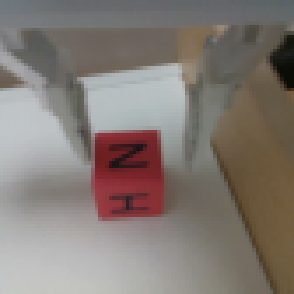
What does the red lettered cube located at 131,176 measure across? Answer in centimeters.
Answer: 3.2 cm
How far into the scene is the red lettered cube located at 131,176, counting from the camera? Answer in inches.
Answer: 7.0 in
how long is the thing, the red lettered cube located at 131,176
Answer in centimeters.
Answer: 4.5 cm
